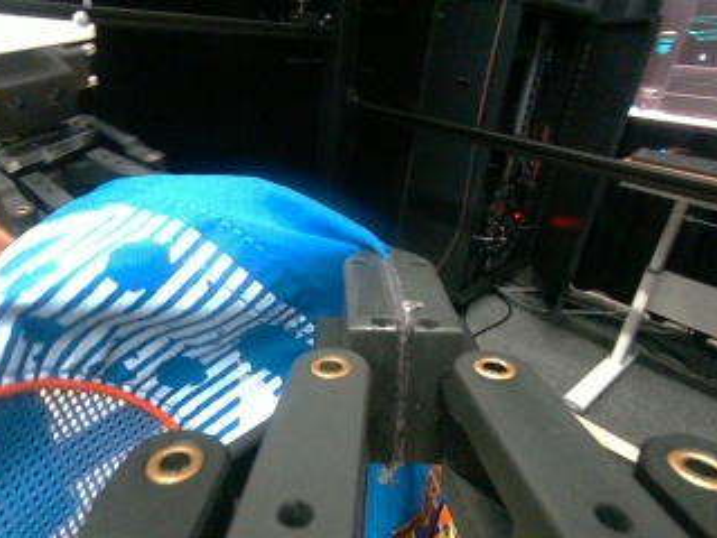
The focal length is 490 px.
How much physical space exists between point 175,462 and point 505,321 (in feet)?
6.776

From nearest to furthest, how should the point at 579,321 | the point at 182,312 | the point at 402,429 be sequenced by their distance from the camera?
the point at 402,429, the point at 182,312, the point at 579,321

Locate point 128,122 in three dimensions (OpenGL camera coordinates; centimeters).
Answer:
(-60.2, 38.5, -124.4)

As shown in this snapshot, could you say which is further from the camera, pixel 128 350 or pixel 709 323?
pixel 709 323

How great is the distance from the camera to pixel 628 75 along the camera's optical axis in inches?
60.27

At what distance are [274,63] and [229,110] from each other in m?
0.204

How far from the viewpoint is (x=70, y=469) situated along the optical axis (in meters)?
0.107

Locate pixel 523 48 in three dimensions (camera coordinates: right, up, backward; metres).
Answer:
(0.639, 0.860, -1.921)

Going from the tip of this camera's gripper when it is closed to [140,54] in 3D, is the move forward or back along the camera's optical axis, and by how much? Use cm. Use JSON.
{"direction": "forward", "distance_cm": 107.7}

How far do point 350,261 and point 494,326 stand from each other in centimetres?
194.9

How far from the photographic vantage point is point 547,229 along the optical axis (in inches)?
81.89

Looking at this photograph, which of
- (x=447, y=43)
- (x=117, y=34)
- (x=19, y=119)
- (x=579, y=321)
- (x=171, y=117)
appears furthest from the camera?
(x=579, y=321)

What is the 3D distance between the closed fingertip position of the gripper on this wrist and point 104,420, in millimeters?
71

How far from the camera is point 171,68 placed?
4.142ft

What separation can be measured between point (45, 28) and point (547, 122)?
2160 millimetres

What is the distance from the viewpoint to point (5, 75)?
0.731 feet

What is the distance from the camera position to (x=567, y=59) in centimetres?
199.0

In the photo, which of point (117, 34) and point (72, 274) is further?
point (117, 34)

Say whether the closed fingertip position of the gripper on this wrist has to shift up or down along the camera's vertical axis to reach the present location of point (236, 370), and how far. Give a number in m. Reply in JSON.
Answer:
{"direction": "down", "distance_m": 0.021}

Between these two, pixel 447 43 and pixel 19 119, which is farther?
pixel 447 43

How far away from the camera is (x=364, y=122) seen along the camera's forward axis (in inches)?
67.97

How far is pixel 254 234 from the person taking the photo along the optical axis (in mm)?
125

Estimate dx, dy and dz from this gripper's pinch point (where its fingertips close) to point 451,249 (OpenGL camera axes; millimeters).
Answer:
(324, 74, -1636)

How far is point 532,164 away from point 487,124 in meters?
0.645

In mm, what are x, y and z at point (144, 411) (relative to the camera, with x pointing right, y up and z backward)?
(-54, -36, -119)

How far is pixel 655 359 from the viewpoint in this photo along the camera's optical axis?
1867mm
